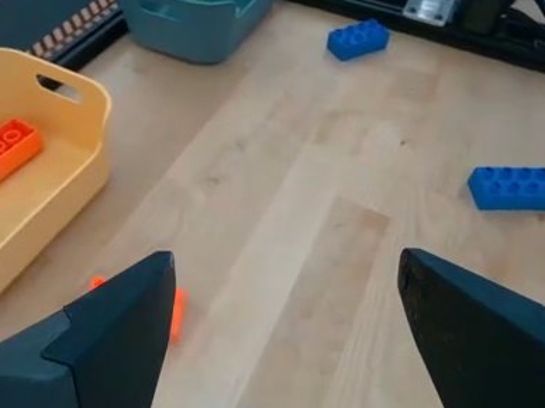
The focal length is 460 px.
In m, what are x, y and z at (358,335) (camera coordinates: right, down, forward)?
(0.057, 0.089, 0.313)

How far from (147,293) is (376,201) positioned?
0.324 meters

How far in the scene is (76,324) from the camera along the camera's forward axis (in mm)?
68

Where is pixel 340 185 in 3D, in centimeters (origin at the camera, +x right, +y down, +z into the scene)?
(5.7, -1.6, 39.8)

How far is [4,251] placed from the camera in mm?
276

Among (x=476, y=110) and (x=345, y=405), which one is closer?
(x=345, y=405)

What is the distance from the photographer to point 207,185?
386mm

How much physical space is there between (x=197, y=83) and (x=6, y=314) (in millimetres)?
283

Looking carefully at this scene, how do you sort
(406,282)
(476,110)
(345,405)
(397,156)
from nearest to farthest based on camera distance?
(406,282) → (345,405) → (397,156) → (476,110)

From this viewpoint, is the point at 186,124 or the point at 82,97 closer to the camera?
the point at 82,97

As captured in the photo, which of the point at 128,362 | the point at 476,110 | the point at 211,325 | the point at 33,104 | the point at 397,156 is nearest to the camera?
the point at 128,362

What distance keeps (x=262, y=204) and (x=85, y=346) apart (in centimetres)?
31.6

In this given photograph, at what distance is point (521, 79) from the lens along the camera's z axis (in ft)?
1.685

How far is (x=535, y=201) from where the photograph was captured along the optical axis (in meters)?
0.387

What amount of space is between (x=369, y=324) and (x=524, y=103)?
1.046ft

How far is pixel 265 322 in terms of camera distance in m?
0.313

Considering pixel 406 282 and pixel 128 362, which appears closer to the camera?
pixel 128 362

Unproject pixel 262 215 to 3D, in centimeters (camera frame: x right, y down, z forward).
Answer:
(-0.9, 1.0, 37.0)

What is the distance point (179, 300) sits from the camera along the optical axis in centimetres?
31.3

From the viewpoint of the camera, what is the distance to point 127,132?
1.368 feet

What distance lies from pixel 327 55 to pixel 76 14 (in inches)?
72.71

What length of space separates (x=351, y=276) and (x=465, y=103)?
0.828 feet

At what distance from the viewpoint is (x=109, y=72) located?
18.49 inches
